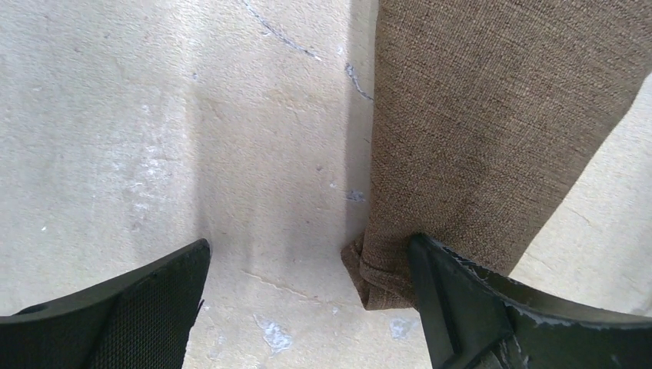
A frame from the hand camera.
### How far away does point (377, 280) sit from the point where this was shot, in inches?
6.1 inches

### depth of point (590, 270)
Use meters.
0.193 meters

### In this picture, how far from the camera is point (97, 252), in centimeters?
14.3 centimeters

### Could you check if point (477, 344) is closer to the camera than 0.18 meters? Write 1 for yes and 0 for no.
1

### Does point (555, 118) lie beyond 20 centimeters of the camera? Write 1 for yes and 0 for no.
0

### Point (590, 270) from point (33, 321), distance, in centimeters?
24.8 centimeters

